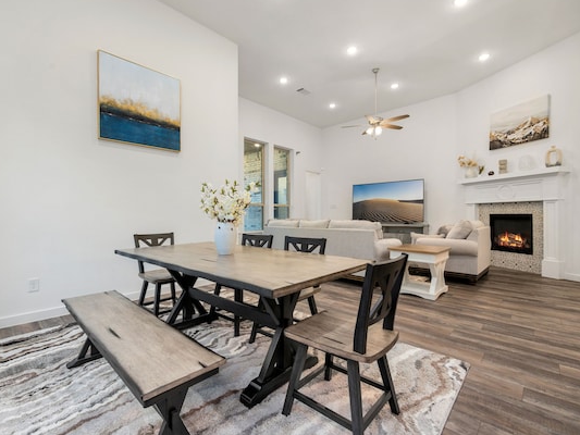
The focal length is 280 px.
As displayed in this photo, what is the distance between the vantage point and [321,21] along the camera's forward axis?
382 centimetres

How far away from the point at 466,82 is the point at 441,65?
3.67ft

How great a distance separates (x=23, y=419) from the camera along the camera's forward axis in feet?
4.28

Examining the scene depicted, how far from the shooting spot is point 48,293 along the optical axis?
2.51 meters

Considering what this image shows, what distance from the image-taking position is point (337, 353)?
1213 mm

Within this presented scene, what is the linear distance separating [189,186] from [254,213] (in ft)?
10.1

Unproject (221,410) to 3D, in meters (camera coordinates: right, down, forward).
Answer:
(-0.36, 1.00, 1.44)

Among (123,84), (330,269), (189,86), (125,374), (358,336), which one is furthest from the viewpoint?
(189,86)

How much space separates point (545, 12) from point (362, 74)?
8.01ft

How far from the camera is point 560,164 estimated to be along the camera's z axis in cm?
474

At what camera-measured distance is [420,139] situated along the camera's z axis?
23.0ft

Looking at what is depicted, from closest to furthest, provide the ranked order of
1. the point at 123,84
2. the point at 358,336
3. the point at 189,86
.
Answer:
the point at 358,336 < the point at 123,84 < the point at 189,86

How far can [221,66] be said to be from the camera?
13.4 feet

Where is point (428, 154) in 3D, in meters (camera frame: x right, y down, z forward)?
(3.22, -1.48, 6.91)

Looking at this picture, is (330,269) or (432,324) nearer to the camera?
(330,269)

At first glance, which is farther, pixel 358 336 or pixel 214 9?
pixel 214 9

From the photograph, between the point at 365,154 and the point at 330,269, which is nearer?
the point at 330,269

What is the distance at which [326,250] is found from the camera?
4265 mm

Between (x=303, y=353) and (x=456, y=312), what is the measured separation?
2.33 meters

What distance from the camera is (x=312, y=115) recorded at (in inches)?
297

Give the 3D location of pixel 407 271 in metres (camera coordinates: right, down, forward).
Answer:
(1.73, 0.80, 4.35)

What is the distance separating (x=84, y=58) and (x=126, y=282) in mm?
2422

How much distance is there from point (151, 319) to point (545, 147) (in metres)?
6.24
